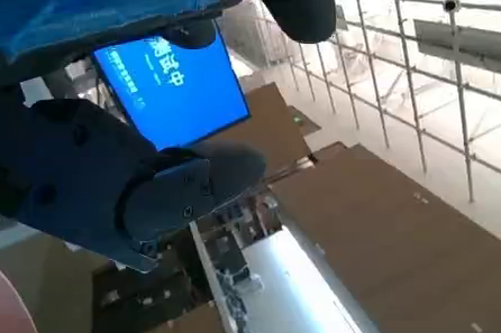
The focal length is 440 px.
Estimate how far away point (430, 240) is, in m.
2.52
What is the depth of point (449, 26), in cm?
313.3
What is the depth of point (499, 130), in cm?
306.1
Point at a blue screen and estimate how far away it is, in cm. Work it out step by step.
Location: (174, 82)
Opposite edges: (121, 104), (232, 64)
Apparent size = sqrt((232 - 121)^2 + (104 - 64)^2) = 118 px
Actual size ≈ 36.2 cm
Distance from the camera = focal length * actual size / apparent size = 440 * 36.2 / 118 = 135.0 cm
